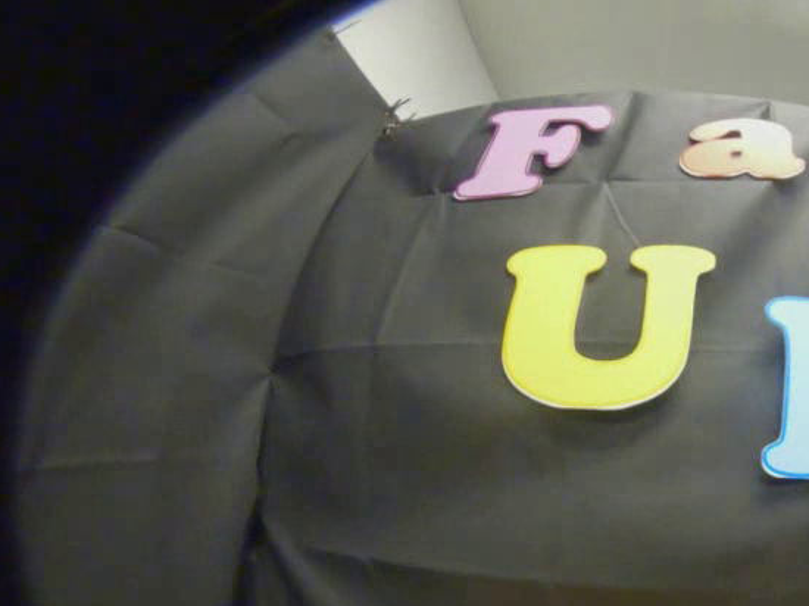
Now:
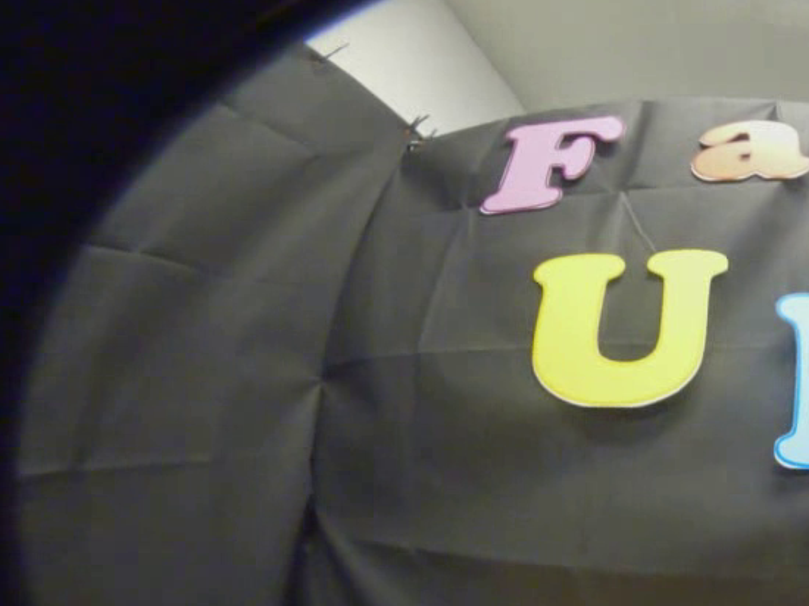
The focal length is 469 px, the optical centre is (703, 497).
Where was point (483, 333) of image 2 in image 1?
[449, 325]
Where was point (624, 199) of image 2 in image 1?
[607, 190]
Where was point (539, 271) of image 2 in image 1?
[513, 261]
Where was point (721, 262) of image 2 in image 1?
[708, 260]
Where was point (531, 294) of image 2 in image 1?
[504, 286]
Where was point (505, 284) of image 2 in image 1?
[475, 274]
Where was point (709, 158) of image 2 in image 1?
[699, 153]
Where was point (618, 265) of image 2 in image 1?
[599, 258]
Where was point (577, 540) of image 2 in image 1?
[549, 553]
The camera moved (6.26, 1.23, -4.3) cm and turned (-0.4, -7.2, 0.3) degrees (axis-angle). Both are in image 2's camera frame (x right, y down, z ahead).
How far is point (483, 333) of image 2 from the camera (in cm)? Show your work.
Match in image 1: (449, 325)
Lens distortion: too large to triangulate
Estimated depth ≈ 75.1 cm
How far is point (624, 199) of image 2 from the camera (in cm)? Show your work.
Match in image 1: (607, 190)
Lens distortion: too large to triangulate
Estimated depth ≈ 74.4 cm
